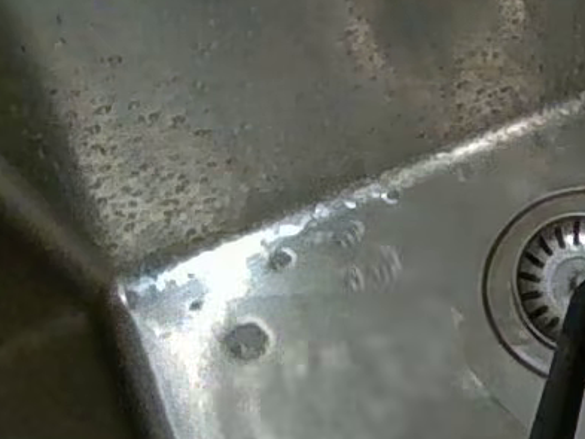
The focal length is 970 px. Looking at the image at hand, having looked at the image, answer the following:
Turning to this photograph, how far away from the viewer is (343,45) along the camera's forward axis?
469 mm

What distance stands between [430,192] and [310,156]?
0.230ft

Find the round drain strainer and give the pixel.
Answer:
[554, 276]

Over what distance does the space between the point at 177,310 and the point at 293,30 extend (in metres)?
0.166

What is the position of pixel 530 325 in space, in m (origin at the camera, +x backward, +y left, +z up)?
(-0.486, -0.120, -0.053)

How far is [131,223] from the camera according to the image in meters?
0.517

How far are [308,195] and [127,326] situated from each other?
11.5cm

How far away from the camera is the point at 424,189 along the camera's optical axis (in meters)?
0.541

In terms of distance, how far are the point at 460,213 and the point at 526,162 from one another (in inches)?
1.89

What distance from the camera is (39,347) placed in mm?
440

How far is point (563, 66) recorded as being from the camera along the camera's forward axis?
52.8cm

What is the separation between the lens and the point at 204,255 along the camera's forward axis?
21.51 inches

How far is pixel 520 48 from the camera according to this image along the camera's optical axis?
507 millimetres

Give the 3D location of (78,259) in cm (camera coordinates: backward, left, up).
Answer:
(-51.9, 10.1, -2.1)

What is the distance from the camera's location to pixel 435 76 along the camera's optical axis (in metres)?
0.503
